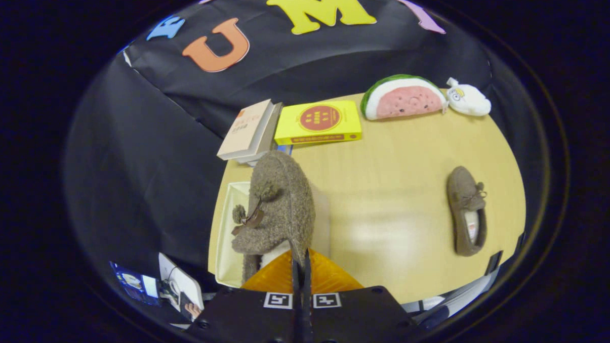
- quick q: the table at (393, 195) farther from cam than the yellow box at (318, 122)?
- no
- quick q: the storage box at (228, 236) farther from cam than the watermelon-slice plush at (402, 97)?
- no
- quick q: the surface at (336, 144) farther from cam than the surface at (246, 108)?
- no
